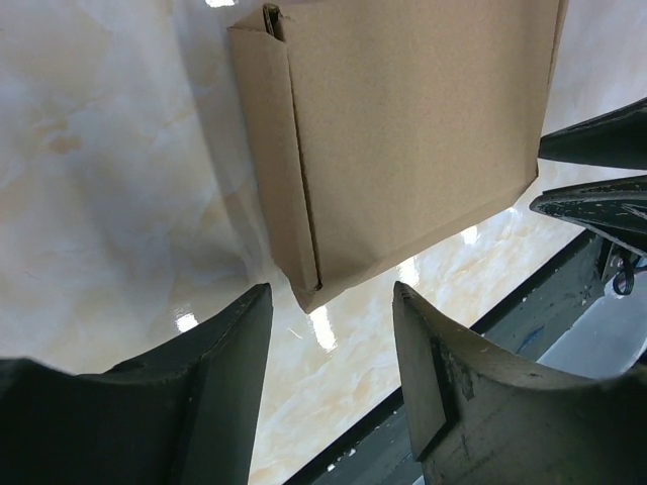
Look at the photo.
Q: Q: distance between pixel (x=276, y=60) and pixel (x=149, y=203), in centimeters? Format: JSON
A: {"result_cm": 5.6}
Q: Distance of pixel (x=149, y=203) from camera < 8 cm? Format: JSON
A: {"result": false}
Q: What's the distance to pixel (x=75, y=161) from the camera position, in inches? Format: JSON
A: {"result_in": 4.0}
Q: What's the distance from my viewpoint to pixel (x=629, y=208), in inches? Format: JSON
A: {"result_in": 6.7}
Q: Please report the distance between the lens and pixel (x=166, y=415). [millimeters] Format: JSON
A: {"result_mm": 58}
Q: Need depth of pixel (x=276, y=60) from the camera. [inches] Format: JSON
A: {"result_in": 3.8}
